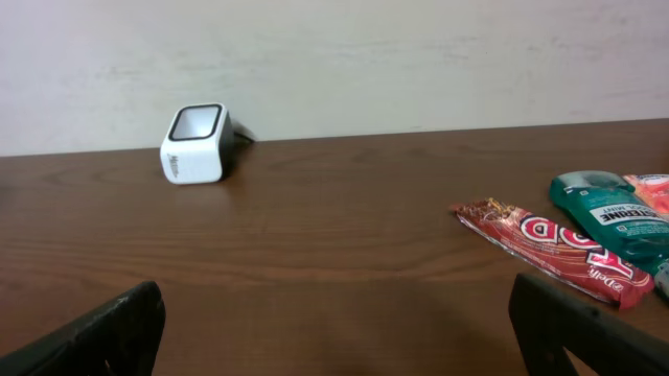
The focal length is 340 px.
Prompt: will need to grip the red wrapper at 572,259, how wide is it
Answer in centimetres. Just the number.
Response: 4.1

